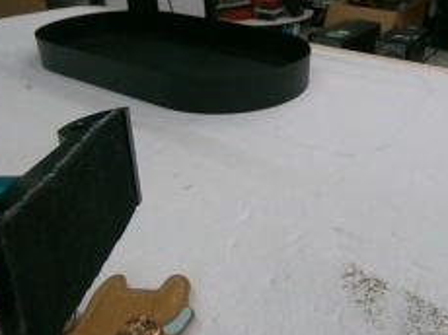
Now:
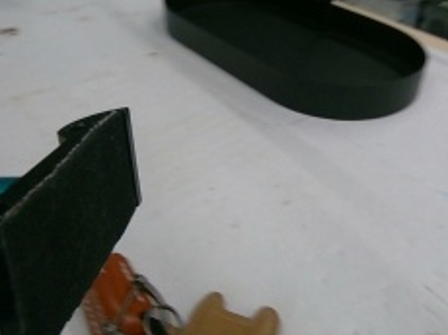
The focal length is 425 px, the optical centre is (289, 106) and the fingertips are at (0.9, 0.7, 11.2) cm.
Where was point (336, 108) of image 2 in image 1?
[230, 102]
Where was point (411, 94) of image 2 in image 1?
[303, 84]
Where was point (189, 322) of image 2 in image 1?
[86, 307]
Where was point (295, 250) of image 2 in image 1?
[201, 224]
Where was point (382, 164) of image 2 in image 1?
[282, 141]
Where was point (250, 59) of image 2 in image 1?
[136, 69]
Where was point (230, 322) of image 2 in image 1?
[135, 297]
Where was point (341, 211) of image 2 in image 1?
[246, 184]
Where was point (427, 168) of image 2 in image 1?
[325, 138]
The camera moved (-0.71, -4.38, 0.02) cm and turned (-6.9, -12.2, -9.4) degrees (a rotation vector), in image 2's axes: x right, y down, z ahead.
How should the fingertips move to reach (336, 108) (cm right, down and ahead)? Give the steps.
In image 1: (230, 102)
Lens distortion: small
Corrected for the turn = (230, 102) rotated by (6.9, 12.2, 9.4) degrees = (326, 49)
Shift in y = 49 − 108 = -59 px
Pixels from centre = 49 − 106 = -57 px
Depth = (focal length × move down − pixels from centre × move ahead) / shift = (425 × (-4.38) − (-57) × 0.02) / (-59) = (-1861.5 − (-1.14)) / (-59) = -1860.36 / (-59) = 31.5 cm
Right of the camera = (x − centre x) × depth / focal length = (336 − 289) × 31.5 / 425 = 3.5 cm
Down from the camera = (y − centre y) × depth / focal length = (108 − 106) × 31.5 / 425 = 0.1 cm
Offset = (right, down, depth) − fingertips = (3.5, 0.1, 31.5) − (0.9, 0.7, 11.2) = (2.6, -0.6, 20.3) cm
Between the fingers? no
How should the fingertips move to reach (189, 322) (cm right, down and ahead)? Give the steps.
In image 1: (86, 307)
Lens distortion: small
Corrected for the turn = (86, 307) rotated by (6.9, 12.2, 9.4) degrees = (172, 211)
Shift in y = 211 − 322 = -111 px
Pixels from centre = 211 − 106 = 105 px
Depth = (focal length × move down − pixels from centre × move ahead) / shift = (425 × (-4.38) − 105 × 0.02) / (-111) = (-1861.5 − 2.1) / (-111) = -1863.6 / (-111) = 16.8 cm
Right of the camera = (x − centre x) × depth / focal length = (189 − 289) × 16.8 / 425 = -4.0 cm
Down from the camera = (y − centre y) × depth / focal length = (322 − 106) × 16.8 / 425 = 8.5 cm
Offset = (right, down, depth) − fingertips = (-4.0, 8.5, 16.8) − (0.9, 0.7, 11.2) = (-4.9, 7.8, 5.6) cm
Between the fingers? no
